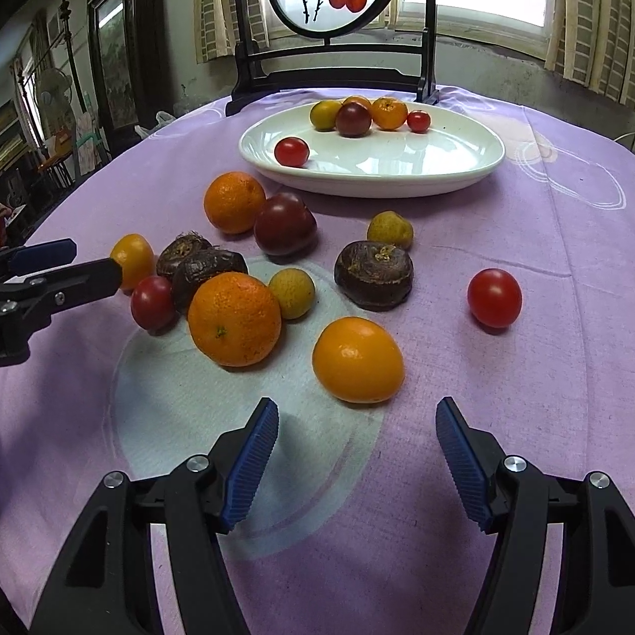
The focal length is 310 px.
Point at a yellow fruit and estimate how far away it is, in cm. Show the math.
Location: (290, 284)
Edge pixels: (283, 268), (304, 314)
Size in the image = √((304 - 283)² + (314 - 268)²) = 51 px
True size ≈ 2.6 cm
Depth = focal length × true size / size in the image = 310 × 2.6 / 51 = 15.8 cm
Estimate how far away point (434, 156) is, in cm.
26.5
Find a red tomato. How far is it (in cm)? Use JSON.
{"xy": [494, 291], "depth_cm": 14.1}
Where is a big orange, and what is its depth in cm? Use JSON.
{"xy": [235, 314], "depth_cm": 12.0}
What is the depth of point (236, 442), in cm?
8.6
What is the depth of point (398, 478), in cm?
11.3
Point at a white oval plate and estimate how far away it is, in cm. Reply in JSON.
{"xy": [458, 153], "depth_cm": 26.9}
